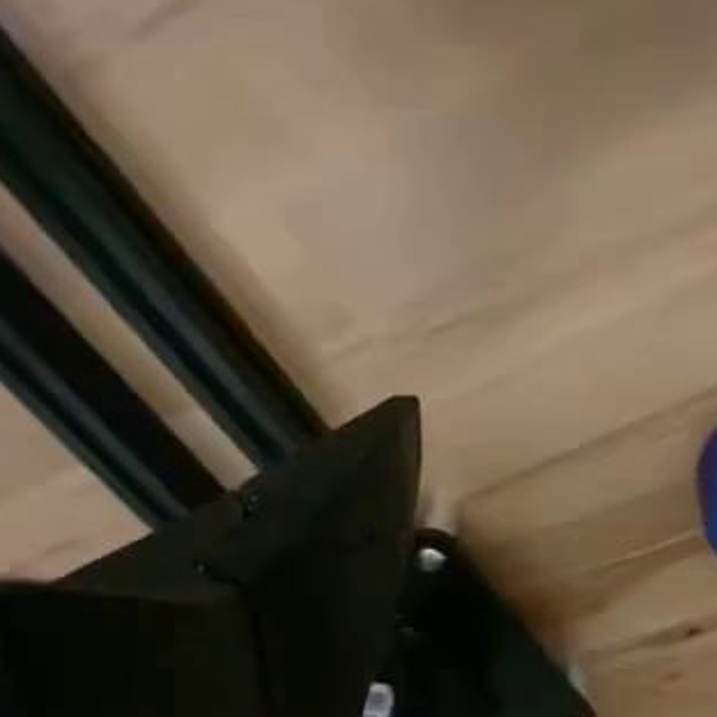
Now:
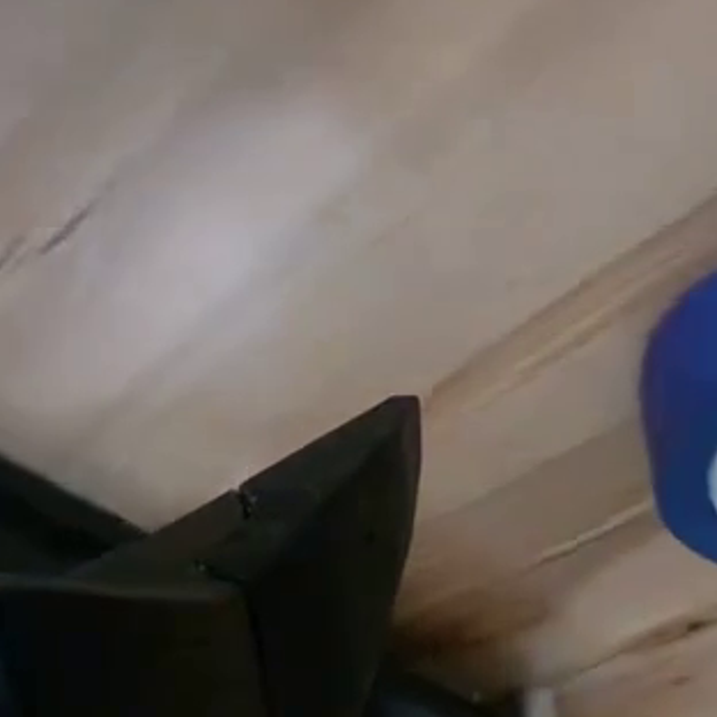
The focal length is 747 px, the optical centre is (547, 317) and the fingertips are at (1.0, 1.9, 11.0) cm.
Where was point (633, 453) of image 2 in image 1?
[686, 501]
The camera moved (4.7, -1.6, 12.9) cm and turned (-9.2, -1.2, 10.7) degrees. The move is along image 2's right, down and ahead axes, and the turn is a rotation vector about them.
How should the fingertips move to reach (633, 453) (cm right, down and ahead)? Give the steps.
Same point in image 1: (686, 501)
Lens distortion: small
Corrected for the turn = (686, 501) rotated by (9.2, 1.2, -10.7) degrees = (719, 349)
Shift in y = 349 − 453 = -104 px
Pixels from centre = 349 − 317 = 32 px
Depth = (focal length × move down − pixels from centre × move ahead) ÷ shift = (747 × (-1.6) − 32 × 12.9) ÷ (-104) = (-1195.2 − 412.8) ÷ (-104) = -1608 ÷ (-104) = 15.5 cm
Right of the camera = (x − centre x) × depth ÷ focal length = (633 − 547) × 15.5 ÷ 747 = 1.8 cm
Down from the camera = (y − centre y) × depth ÷ focal length = (453 − 317) × 15.5 ÷ 747 = 2.8 cm
From the fingertips = (right, down, depth) − fingertips = (1.8, 2.8, 15.5) − (1.0, 1.9, 11.0) = (0.8, 0.9, 4.5) cm
Between the fingers? no
